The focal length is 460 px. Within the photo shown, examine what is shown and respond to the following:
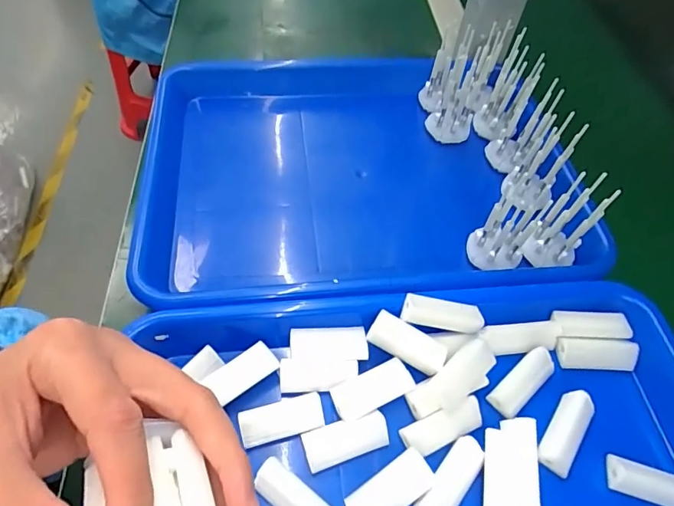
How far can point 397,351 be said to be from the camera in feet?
0.889

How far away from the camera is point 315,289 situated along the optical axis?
0.932 ft

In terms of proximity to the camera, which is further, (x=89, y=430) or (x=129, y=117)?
(x=129, y=117)

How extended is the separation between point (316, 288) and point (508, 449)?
0.455 feet

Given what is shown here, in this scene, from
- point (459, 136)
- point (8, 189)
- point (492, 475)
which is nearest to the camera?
point (492, 475)

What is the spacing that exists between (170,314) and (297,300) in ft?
0.242

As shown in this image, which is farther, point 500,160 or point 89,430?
point 500,160

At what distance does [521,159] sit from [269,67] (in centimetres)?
23.4

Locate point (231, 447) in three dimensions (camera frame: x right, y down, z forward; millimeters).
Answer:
(-38, 70, 164)

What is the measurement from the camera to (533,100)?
0.363m

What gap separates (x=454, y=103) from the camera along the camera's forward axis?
0.390 m

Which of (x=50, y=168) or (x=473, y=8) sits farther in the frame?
(x=50, y=168)

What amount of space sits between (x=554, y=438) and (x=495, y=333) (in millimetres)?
65

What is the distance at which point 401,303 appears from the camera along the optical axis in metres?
0.277

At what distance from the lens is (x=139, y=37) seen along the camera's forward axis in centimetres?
112.4

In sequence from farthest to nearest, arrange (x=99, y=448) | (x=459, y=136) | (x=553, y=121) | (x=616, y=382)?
(x=459, y=136) → (x=553, y=121) → (x=616, y=382) → (x=99, y=448)

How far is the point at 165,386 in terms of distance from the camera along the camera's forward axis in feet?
0.565

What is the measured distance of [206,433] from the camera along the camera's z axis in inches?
6.51

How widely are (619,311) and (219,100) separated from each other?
0.361 meters

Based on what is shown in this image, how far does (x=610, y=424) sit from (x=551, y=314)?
0.070 m

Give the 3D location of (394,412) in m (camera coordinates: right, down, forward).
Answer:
(0.032, 0.089, 0.255)

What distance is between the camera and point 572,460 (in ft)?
0.816

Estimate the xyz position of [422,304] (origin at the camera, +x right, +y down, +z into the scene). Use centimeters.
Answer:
(5.0, 3.1, 27.0)
